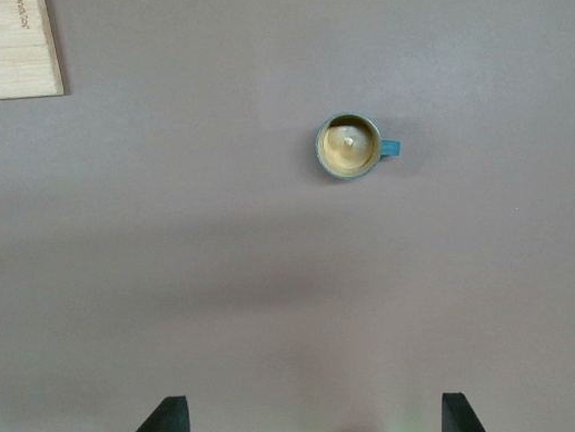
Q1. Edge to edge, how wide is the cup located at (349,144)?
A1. 9.2 centimetres

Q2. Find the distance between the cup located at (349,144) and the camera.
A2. 61.7 centimetres

